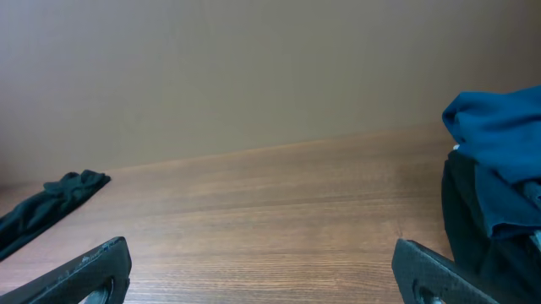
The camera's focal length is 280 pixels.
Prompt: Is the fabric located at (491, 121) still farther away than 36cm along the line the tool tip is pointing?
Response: no

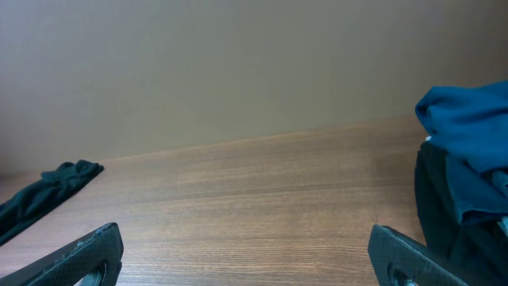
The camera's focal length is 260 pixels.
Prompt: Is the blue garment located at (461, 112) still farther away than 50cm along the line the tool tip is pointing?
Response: no

